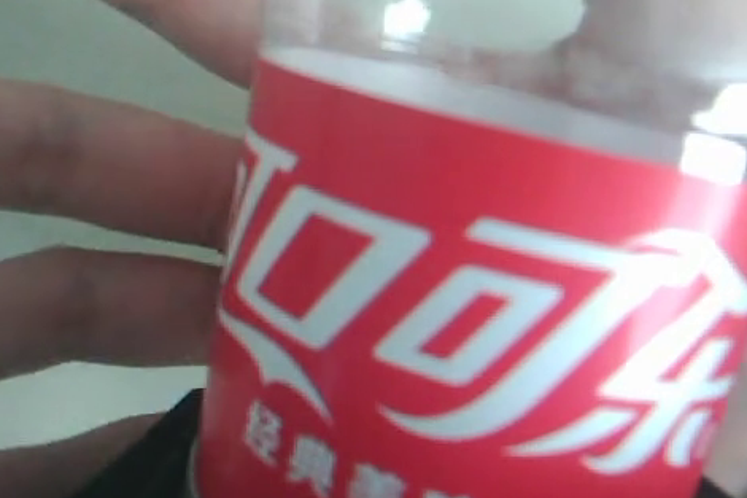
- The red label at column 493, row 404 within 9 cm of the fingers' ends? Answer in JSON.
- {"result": true}
